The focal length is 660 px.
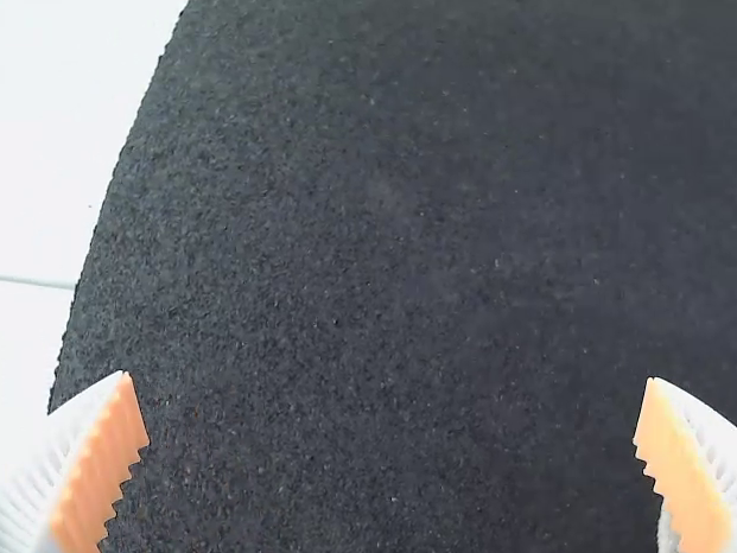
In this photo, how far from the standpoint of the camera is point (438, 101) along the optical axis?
29.0 cm

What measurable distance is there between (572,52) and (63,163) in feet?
0.87

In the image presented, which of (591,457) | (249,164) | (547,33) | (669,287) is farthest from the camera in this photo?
(547,33)

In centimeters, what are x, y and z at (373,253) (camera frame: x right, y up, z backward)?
(0.2, 0.9, -25.3)

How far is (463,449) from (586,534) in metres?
0.06

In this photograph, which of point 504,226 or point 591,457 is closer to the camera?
point 591,457

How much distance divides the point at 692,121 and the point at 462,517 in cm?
22.6

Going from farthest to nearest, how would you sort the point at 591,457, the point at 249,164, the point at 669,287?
the point at 249,164 > the point at 669,287 > the point at 591,457

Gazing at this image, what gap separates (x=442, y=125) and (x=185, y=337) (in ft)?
0.47

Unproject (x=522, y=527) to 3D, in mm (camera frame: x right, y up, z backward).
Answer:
(52, -86, -205)

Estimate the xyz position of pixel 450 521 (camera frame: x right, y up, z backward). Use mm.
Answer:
(27, -83, -206)

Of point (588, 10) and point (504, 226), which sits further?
point (588, 10)

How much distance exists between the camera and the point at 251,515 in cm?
20.7

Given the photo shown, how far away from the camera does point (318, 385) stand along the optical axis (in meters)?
0.23

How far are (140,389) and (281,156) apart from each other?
0.12 m

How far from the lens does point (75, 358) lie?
0.762 feet

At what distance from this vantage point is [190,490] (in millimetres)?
211

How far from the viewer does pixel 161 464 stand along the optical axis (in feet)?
0.70

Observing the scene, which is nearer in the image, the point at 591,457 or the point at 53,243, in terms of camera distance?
the point at 591,457

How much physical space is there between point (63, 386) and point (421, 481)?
14.1 cm

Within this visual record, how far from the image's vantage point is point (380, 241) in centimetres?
25.5

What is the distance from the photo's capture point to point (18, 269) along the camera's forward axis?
0.27 m

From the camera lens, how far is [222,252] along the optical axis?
253 millimetres
